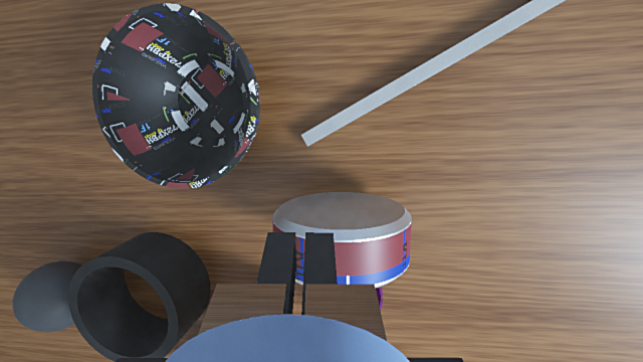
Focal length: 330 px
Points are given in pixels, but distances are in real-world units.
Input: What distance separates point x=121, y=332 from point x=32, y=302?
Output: 6.7 cm
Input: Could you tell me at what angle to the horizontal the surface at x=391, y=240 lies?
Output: 45 deg
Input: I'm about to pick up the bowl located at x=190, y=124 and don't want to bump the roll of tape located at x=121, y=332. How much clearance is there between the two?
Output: 6.5 cm
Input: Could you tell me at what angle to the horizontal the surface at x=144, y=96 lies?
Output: 57 deg
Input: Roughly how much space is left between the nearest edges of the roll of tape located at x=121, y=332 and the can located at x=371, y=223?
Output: 8.8 cm
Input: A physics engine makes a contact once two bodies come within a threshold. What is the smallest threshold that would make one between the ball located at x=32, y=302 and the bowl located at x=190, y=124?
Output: 13.0 cm
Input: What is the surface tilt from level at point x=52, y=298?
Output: 49 deg
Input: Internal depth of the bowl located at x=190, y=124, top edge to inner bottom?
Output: 4.7 cm
